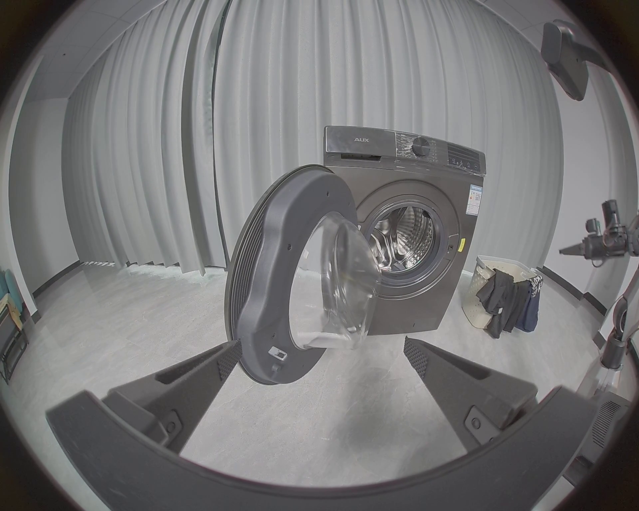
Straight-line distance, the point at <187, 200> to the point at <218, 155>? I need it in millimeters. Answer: 347
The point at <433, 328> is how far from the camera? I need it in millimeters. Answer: 736
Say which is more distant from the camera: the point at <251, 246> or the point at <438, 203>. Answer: point at <438, 203>
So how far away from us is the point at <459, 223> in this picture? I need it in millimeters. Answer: 528
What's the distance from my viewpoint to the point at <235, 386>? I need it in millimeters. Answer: 520
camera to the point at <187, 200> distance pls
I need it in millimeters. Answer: 917
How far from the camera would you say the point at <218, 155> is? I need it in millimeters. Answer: 912
